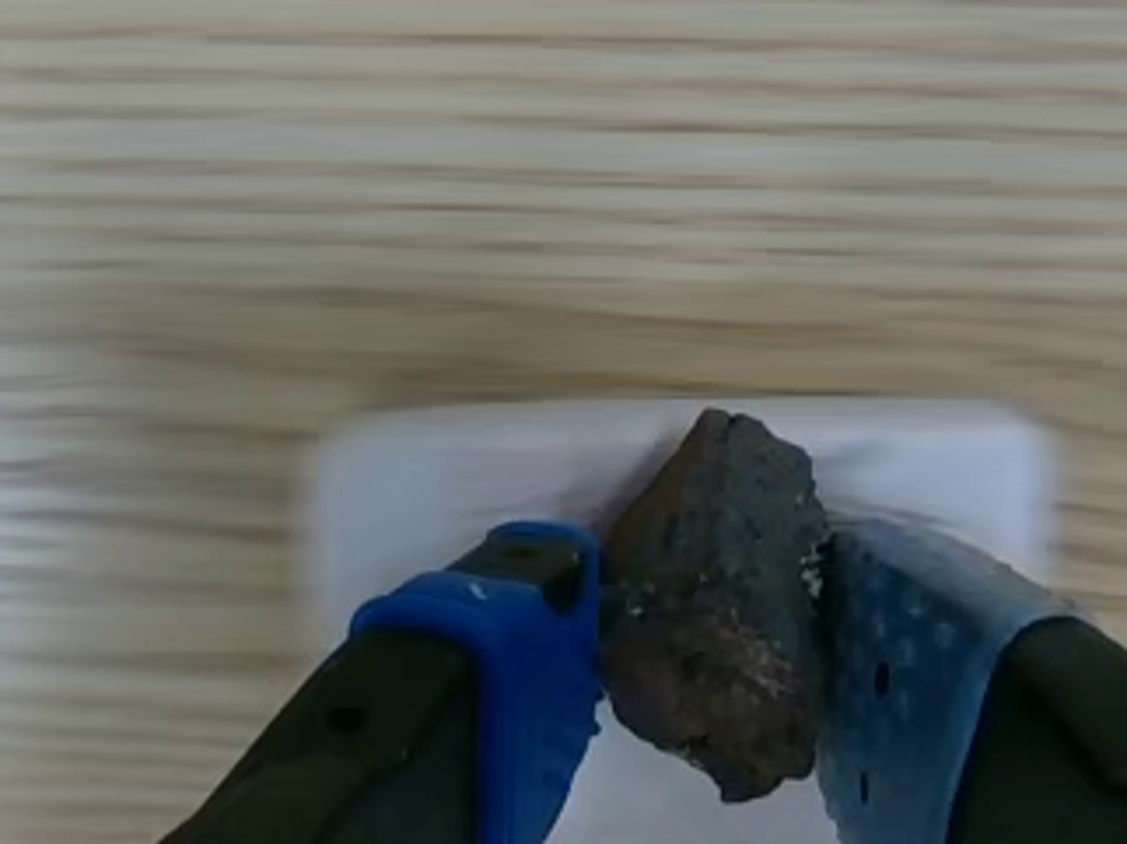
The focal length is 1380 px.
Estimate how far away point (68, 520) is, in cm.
13.2
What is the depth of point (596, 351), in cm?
12.1
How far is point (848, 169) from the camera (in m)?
0.11
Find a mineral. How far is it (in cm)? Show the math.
Location: (712, 607)
Endpoints: (604, 600), (817, 609)
Size in the image = sqrt((817 - 604)^2 + (609 - 600)^2) = 213 px
Real size: about 2.0 cm
Depth = focal length * real size / size in the image = 1380 * 2.0 / 213 = 13.0 cm
